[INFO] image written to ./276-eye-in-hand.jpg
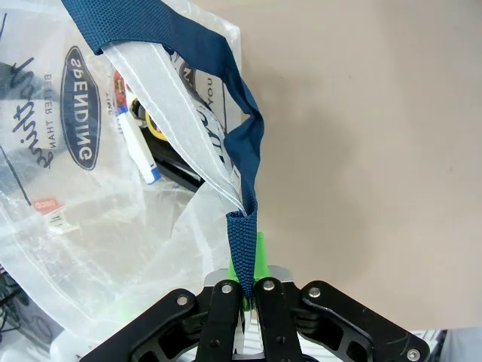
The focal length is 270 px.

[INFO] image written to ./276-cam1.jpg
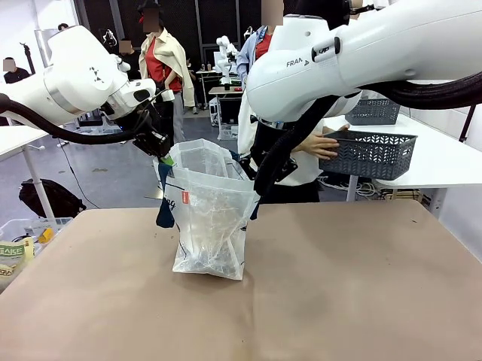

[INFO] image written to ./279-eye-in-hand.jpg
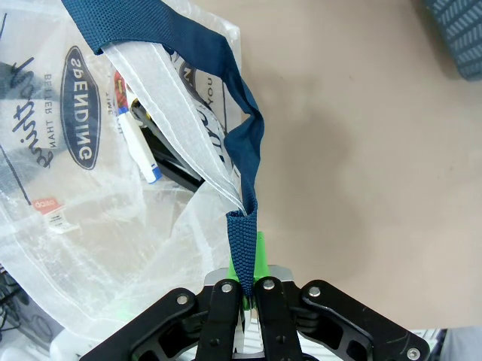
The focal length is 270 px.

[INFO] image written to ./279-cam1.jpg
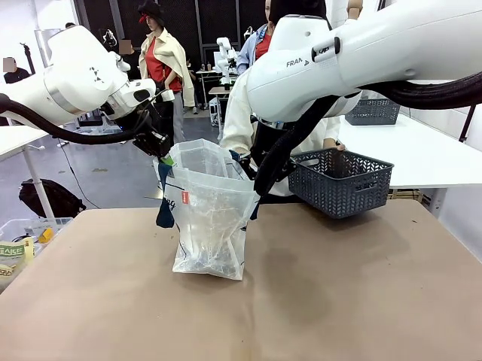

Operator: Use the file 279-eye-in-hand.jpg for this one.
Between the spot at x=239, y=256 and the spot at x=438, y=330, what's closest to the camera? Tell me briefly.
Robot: The spot at x=239, y=256, I think.
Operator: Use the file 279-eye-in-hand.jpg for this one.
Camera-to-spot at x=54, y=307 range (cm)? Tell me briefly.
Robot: Around 12.9 cm.
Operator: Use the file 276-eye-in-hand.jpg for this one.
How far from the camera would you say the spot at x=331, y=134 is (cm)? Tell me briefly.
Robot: 33.7 cm.
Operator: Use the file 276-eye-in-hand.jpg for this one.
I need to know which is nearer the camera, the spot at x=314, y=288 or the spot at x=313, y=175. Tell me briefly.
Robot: Closer: the spot at x=314, y=288
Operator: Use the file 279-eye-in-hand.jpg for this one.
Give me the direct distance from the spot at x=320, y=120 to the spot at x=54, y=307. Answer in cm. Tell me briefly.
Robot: Approximately 34.4 cm.
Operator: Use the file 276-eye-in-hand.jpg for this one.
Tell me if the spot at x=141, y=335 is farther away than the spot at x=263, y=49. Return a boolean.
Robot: false
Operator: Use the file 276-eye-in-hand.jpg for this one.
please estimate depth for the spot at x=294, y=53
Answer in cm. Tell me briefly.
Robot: 32.1 cm from the camera.
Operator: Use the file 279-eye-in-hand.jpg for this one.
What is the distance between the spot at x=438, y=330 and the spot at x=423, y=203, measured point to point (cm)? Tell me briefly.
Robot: That's roughly 28.0 cm.
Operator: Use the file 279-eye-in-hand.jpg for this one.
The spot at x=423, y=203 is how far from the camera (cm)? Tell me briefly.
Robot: 33.4 cm from the camera.
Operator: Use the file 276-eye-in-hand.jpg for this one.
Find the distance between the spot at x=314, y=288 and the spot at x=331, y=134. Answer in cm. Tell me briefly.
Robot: Looks like 27.9 cm.
